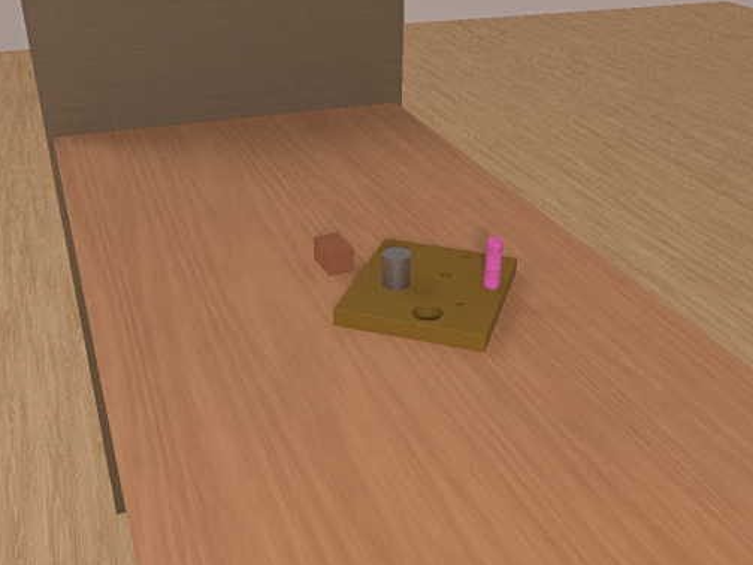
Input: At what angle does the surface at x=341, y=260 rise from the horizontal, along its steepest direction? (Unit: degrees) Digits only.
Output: 89
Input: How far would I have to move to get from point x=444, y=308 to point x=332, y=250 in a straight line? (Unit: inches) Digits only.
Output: 6.2
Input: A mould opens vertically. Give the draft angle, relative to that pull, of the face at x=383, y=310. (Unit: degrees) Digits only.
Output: 89
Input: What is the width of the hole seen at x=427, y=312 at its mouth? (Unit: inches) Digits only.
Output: 1.2
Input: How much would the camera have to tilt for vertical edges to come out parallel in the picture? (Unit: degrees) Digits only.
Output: 29
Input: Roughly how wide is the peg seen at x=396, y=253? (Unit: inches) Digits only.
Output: 1.1
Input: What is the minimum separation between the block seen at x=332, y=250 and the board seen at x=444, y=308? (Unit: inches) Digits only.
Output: 0.7
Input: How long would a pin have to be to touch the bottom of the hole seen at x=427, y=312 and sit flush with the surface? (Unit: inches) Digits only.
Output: 0.5
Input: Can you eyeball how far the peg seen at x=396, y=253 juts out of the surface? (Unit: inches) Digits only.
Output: 1.4
